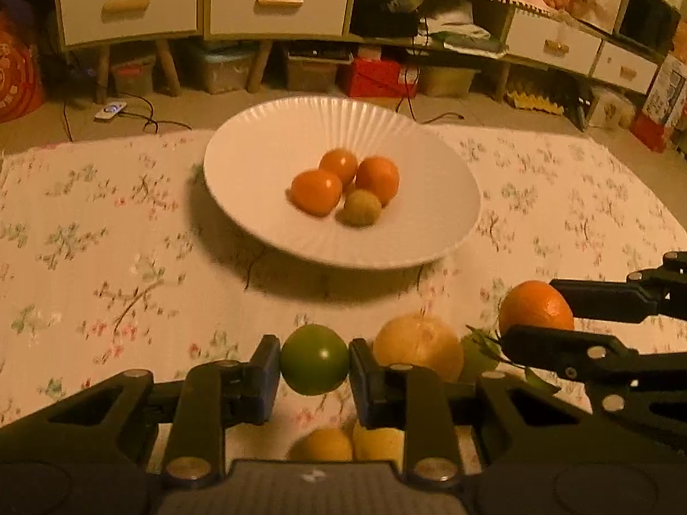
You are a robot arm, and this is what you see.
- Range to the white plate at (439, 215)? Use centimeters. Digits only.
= 30.6
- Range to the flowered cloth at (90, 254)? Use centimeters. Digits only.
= 26.5
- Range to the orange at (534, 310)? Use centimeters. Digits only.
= 15.9
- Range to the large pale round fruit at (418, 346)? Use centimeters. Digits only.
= 20.7
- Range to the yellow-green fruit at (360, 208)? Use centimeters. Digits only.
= 30.2
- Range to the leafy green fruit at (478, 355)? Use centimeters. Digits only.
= 23.0
